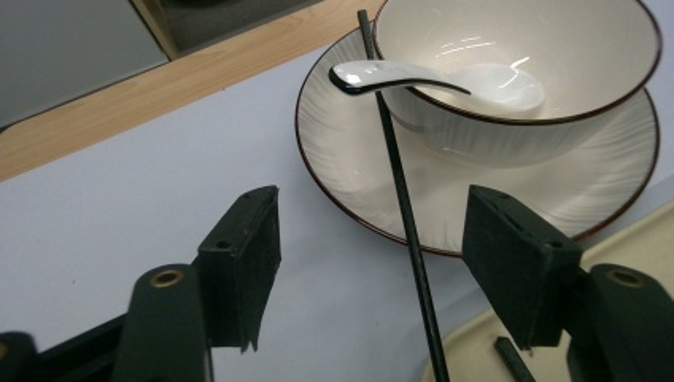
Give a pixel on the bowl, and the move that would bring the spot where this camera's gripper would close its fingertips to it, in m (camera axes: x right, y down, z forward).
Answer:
(585,58), offset (0.109, -0.071, 0.050)

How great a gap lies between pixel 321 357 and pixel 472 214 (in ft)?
0.33

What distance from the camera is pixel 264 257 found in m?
0.09

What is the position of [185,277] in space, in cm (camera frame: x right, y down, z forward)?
(-3.0, 1.7, 6.8)

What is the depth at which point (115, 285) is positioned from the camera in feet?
0.62

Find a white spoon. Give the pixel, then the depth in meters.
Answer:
(444,78), 0.147 meters

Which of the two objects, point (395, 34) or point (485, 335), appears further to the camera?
point (395, 34)

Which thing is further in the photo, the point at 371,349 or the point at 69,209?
the point at 69,209

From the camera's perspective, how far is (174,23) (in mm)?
1432

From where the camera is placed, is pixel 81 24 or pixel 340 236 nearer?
pixel 340 236

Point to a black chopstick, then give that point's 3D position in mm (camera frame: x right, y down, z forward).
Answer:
(404, 209), at (29, 8, 149)

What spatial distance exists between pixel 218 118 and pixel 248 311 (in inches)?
7.80

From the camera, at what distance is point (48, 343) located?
0.578ft

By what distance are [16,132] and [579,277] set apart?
409 millimetres

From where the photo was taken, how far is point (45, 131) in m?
0.29

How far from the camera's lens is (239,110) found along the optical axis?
0.25 m

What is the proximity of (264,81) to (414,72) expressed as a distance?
0.15 meters

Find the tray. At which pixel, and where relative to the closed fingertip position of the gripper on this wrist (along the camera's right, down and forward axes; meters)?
(635, 239), offset (0.129, 0.015, 0.045)

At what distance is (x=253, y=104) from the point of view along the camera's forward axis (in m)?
0.25

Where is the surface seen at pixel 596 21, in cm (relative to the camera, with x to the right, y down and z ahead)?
(12.0, -7.8, 15.8)

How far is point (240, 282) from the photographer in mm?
72
